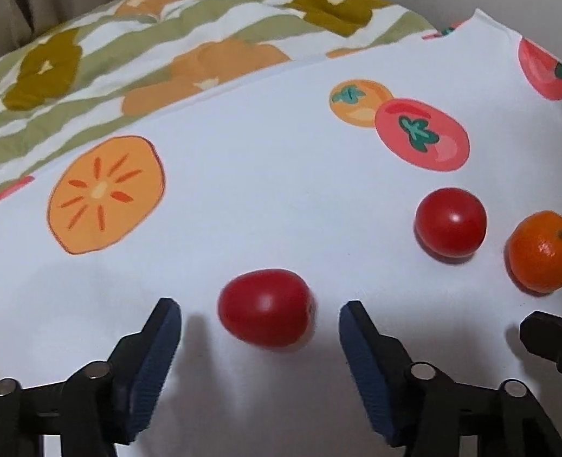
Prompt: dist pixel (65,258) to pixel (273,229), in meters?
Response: Roughly 0.116 m

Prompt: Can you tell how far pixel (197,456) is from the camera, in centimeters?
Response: Roughly 10.7 cm

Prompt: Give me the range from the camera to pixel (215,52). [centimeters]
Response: Roughly 52.9 cm

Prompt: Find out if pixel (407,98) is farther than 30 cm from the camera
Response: No

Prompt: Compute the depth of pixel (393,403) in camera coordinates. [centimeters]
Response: Roughly 6.8 cm

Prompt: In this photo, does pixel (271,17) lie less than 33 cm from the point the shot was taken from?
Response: No

